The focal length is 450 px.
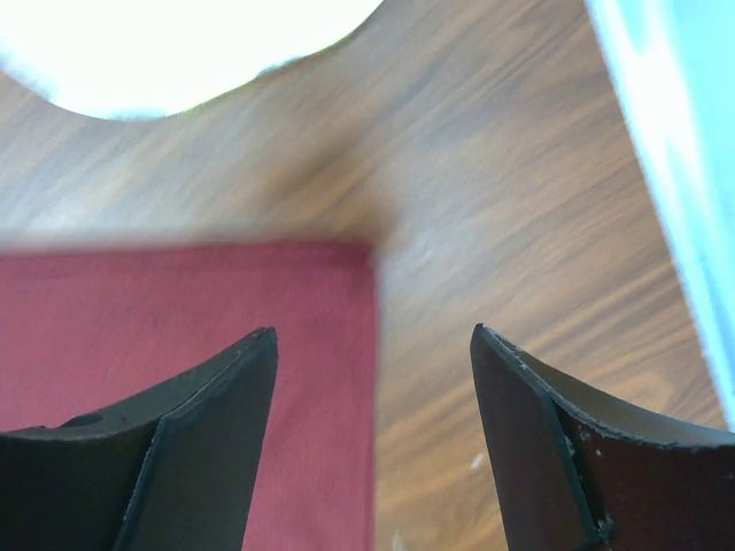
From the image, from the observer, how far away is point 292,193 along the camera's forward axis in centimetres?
20.3

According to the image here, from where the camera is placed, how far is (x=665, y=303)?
25.1cm

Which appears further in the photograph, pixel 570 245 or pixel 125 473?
pixel 570 245

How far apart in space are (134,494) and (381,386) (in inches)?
7.44

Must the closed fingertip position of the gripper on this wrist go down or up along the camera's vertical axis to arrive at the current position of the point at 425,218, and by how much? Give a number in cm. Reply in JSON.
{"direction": "up", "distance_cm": 4.8}

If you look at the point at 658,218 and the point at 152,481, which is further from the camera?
the point at 658,218

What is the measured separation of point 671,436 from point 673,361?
9.86 inches

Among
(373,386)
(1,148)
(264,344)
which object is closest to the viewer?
(264,344)

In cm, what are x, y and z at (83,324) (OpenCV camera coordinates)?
(-14.0, 2.0, 21.3)

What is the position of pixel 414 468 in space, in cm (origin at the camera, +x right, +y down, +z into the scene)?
(2.3, 11.3, 27.2)

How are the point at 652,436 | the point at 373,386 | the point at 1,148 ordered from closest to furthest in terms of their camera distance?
the point at 652,436
the point at 1,148
the point at 373,386

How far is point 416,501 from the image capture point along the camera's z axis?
28.3 centimetres

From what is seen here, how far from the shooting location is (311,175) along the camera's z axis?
201 millimetres

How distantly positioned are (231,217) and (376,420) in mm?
136

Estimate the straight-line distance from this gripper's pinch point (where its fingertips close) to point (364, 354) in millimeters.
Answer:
91

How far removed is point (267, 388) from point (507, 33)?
0.172 metres

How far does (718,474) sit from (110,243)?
0.222 m

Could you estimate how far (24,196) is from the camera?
0.189 metres

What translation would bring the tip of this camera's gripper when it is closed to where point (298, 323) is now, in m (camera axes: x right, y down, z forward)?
(-0.038, 0.002, 0.077)

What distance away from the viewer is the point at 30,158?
184mm

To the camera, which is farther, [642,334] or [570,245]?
[642,334]

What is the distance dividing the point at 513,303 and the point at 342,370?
9.7cm

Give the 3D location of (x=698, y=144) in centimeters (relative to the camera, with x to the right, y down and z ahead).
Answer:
(15.7, -6.8, 21.8)

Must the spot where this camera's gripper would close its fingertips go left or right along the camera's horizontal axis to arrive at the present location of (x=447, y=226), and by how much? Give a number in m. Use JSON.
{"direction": "right", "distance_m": 0.035}

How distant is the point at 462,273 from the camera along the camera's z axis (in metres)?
0.228

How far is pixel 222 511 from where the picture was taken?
98 mm

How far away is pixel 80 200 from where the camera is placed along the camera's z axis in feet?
0.631
